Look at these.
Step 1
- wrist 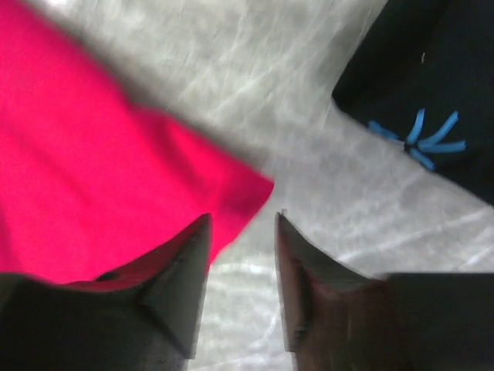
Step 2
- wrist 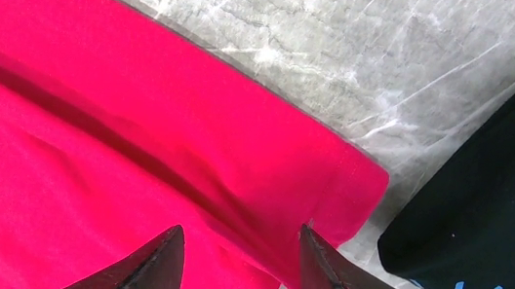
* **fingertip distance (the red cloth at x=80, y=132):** 0.090 m.
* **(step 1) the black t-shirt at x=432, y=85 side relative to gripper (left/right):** Right.
